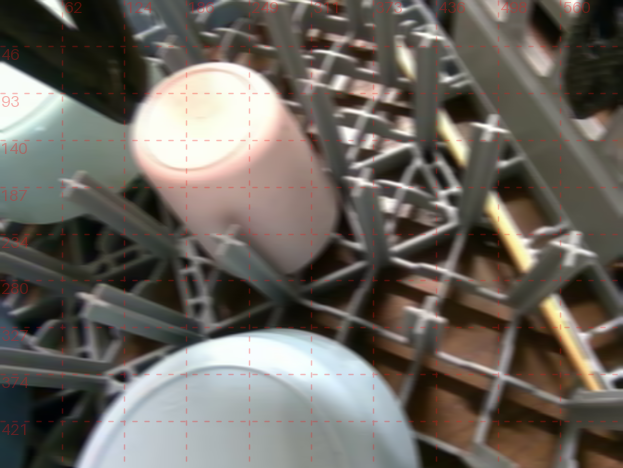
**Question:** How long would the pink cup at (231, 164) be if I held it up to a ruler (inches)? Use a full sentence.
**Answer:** The estimated length of the pink cup at (231, 164) is 3.9 inches.

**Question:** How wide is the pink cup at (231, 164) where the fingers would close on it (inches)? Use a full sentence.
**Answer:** A gripper closing on the pink cup at (231, 164) needs an opening of about 2.3 inches.

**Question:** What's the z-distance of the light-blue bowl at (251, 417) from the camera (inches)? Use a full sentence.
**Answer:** The estimated depth of the light-blue bowl at (251, 417) from the camera is 5.1 inches.

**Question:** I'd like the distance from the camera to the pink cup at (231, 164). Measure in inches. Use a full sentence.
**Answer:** The estimated depth of the pink cup at (231, 164) from the camera is 5.9 inches.

